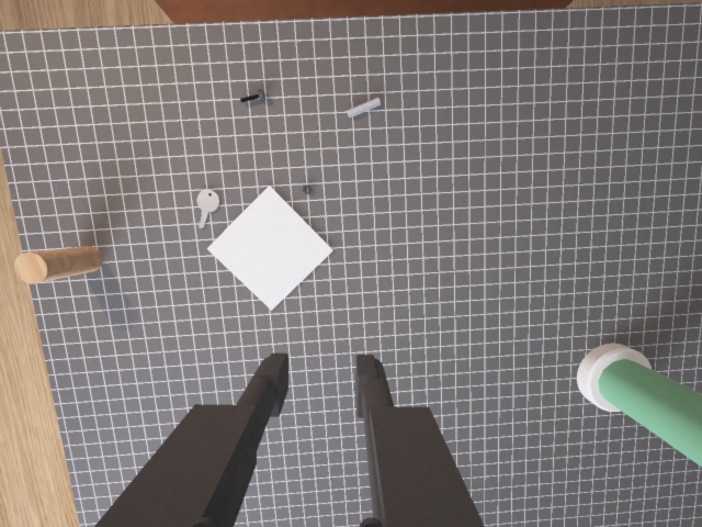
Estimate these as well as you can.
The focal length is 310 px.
<question>How far vertically does the cylinder sit from the gripper's forward line, in the gripper's own frame?
(A) 1.5 inches down
(B) 1.5 inches up</question>
<answer>(B)</answer>
<question>Are the gripper fingertips closer than 5.2 inches to the bolt?
(A) No
(B) Yes</question>
<answer>(A)</answer>
<question>The spot at pixel x=145, y=245 within 30 inches of the fingers' ends?
(A) Yes
(B) No</question>
<answer>(A)</answer>
<question>if the hand moves 20 inches straight ahead, does it still fall short of the key
(A) No
(B) Yes</question>
<answer>(A)</answer>
<question>According to the camera on the gripper, do we move up or down to point at the driver bit?
(A) up
(B) down</question>
<answer>(A)</answer>
<question>From the jaws, how far left or right is the spot at pixel x=361, y=352?
(A) 1.4 inches to the left
(B) 1.4 inches to the right</question>
<answer>(B)</answer>
